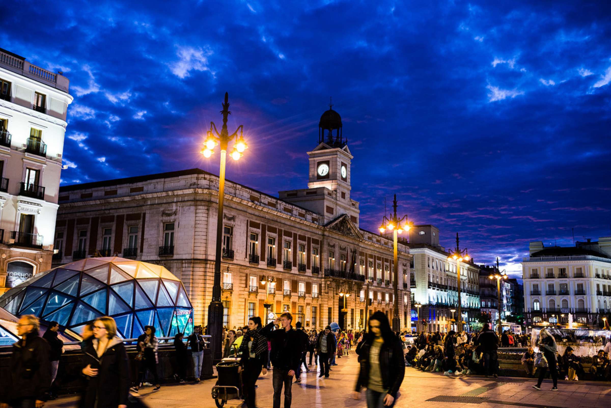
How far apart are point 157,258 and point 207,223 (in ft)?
15.6

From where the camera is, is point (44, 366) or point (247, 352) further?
point (247, 352)

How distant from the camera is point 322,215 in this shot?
56750mm

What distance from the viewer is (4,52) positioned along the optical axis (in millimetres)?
34594

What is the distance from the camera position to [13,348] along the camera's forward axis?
24.9ft

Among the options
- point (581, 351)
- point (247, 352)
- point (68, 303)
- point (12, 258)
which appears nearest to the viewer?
point (247, 352)

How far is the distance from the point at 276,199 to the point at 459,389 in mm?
34757

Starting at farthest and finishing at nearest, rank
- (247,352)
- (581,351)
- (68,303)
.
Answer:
(581,351)
(68,303)
(247,352)

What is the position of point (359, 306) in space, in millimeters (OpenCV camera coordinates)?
(5972, 11434, 62000)

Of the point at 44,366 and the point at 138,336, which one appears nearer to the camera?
the point at 44,366

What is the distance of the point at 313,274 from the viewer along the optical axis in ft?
178

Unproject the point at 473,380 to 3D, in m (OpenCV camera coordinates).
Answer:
(5.60, 5.89, 18.56)

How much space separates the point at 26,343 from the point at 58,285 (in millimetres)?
11613

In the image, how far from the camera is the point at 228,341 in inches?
835

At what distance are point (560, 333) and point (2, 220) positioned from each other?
32537 millimetres

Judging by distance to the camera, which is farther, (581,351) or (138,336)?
(581,351)

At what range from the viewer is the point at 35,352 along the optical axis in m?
7.47

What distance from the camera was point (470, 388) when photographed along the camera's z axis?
16.2 m

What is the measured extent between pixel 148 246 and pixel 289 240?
13.5 metres

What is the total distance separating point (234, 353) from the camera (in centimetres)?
1360

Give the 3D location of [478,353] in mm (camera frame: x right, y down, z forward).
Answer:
(6272, 5437, 20172)

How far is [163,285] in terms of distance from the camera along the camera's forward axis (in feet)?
67.6

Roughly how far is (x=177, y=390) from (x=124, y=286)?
553 centimetres
